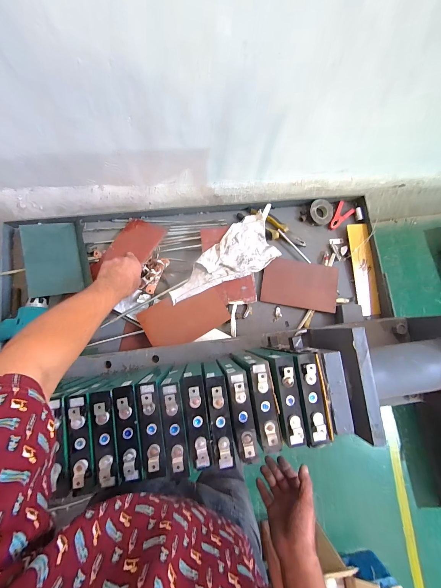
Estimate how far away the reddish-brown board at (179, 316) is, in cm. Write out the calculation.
Opposite edges: (142, 328), (227, 308)
Real size ≈ 23.1 cm
Size in the image = √((227 - 142)² + (328 - 308)²) = 87 px
Focal length ≈ 250 px
Distance from the camera = focal length × real size / size in the image = 250 × 23.1 / 87 = 66.4 cm
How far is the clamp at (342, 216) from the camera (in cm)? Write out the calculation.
Opposite edges: (344, 204), (328, 228)
Real size ≈ 8.9 cm
Size in the image = √((344 - 328)² + (228 - 204)²) = 29 px
Distance from the camera = focal length × real size / size in the image = 250 × 8.9 / 29 = 76.7 cm
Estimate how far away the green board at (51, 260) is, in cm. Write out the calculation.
Opposite edges: (46, 223), (56, 296)
Real size ≈ 18.9 cm
Size in the image = √((56 - 46)² + (296 - 223)²) = 74 px
Distance from the camera = focal length × real size / size in the image = 250 × 18.9 / 74 = 63.9 cm
